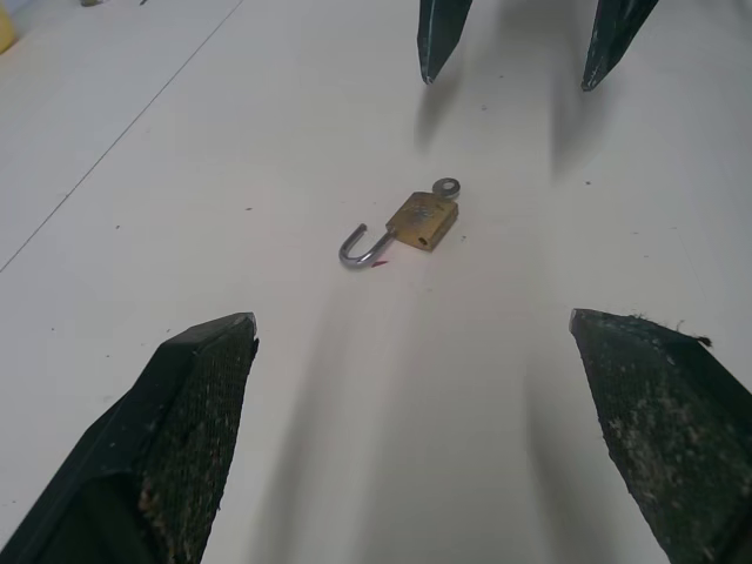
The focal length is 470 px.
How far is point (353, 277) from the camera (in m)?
0.195
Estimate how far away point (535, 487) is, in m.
0.133
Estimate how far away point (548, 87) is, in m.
0.235
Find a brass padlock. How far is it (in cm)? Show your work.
Location: (427, 216)
Endpoints: (346, 266), (455, 203)
Apparent span = sqrt((455 - 346)^2 + (266 - 203)^2) = 126 px
Physical span ≈ 5.3 cm
Depth = focal length * physical span / apparent span = 470 * 5.3 / 126 = 19.8 cm
